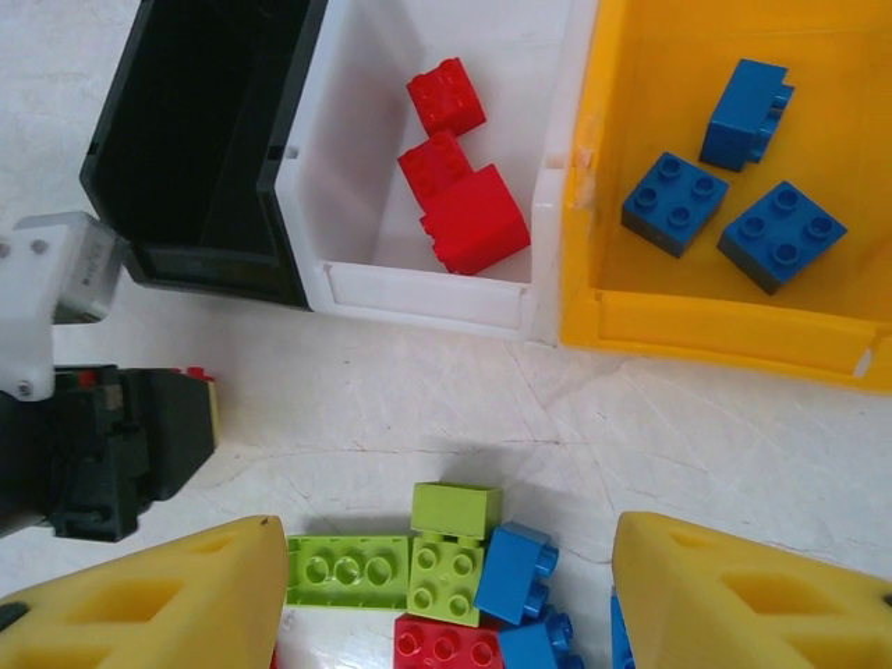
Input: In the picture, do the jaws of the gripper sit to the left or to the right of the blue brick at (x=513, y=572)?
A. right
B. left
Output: B
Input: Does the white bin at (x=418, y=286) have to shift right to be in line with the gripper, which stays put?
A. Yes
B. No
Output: A
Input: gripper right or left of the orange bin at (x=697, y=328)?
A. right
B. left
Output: B
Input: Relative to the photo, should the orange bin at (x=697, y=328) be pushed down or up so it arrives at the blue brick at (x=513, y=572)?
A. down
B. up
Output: A
